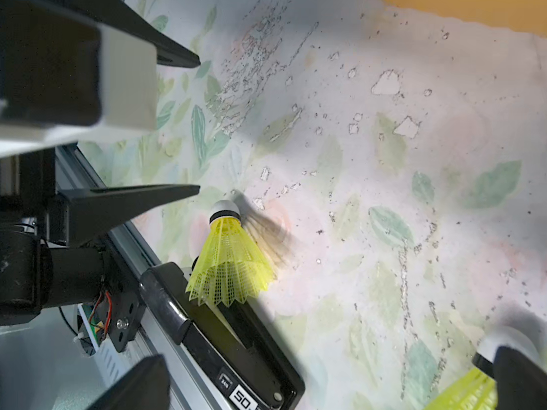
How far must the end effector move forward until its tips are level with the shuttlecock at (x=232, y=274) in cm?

14.3 centimeters

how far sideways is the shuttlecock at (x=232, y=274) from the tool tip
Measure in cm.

left 7.2 centimeters

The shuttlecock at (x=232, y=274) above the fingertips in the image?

yes

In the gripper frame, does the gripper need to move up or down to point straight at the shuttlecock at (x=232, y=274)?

down

